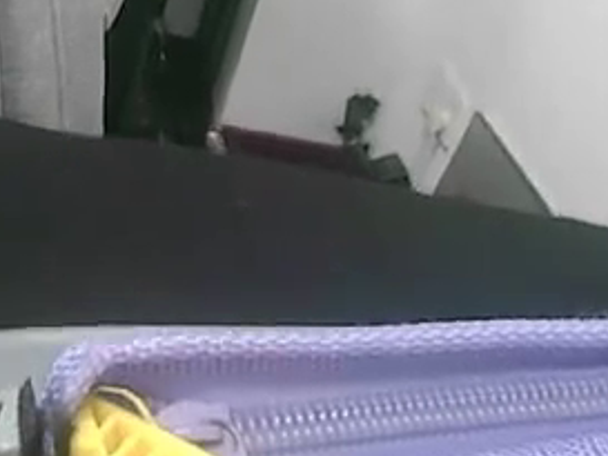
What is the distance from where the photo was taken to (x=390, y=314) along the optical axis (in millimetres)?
442

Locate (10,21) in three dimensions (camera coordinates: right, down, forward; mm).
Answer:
(-179, -127, 601)

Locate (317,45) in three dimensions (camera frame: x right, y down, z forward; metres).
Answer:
(0.027, -0.384, 2.161)

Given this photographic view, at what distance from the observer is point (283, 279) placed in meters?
0.438

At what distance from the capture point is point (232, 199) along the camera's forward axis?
1.567 feet

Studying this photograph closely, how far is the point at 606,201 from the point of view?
1.384m

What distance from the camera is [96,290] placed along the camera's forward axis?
391mm

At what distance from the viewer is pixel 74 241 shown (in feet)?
1.355

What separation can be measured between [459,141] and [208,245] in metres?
1.390

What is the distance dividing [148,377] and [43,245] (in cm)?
28.1

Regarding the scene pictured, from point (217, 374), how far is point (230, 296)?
10.74 inches

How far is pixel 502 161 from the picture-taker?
164.6 cm

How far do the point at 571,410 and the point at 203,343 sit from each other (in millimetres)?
74

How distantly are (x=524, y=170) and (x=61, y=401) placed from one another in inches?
59.02

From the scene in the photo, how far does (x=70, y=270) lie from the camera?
396mm

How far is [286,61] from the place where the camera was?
2.185 m

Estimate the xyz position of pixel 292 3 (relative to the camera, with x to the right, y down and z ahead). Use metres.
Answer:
(-0.024, -0.464, 2.113)
